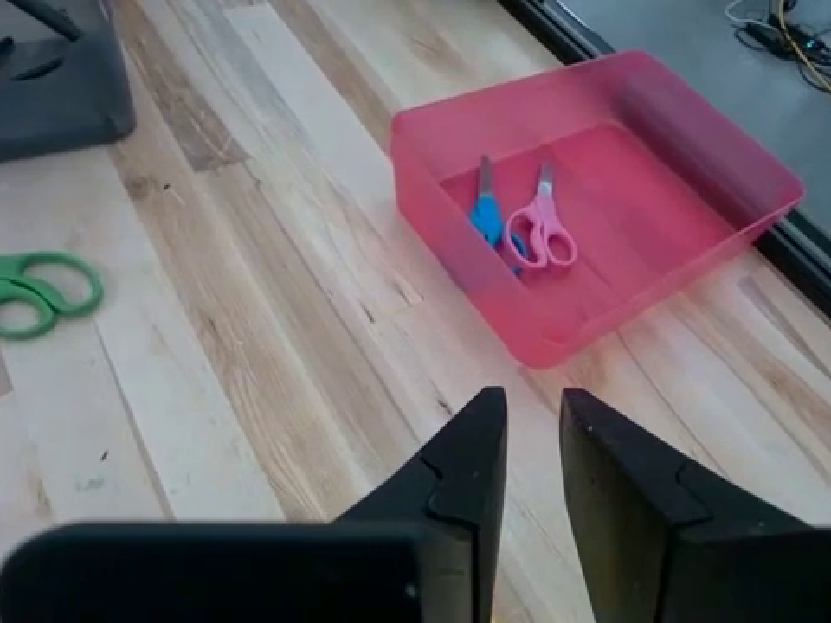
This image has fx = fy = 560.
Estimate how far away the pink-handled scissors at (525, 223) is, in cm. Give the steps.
Physical size ≈ 4.1 cm
Endpoints: (504, 230), (555, 214)
Apparent size = √((555 − 504)² + (230 − 214)²) = 53 px
Distance from the camera = focal length × physical size / apparent size = 560 × 4.1 / 53 = 43.3 cm
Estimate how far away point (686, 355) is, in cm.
39.1
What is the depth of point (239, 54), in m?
0.469
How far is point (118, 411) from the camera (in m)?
0.292
